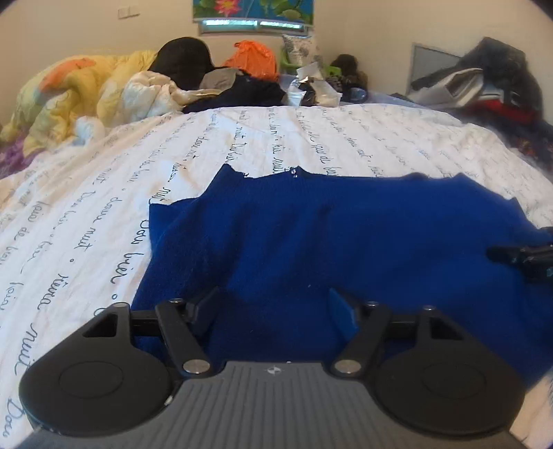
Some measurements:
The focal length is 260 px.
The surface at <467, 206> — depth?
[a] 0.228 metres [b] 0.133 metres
a
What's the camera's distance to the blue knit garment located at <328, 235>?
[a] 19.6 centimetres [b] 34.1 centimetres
a
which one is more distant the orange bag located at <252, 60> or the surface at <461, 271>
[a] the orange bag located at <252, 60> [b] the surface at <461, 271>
a
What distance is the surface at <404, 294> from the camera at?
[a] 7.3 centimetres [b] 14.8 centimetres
b
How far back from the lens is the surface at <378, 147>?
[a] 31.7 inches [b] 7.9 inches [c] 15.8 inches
c
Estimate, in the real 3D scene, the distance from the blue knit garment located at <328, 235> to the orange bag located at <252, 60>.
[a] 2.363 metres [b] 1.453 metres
b
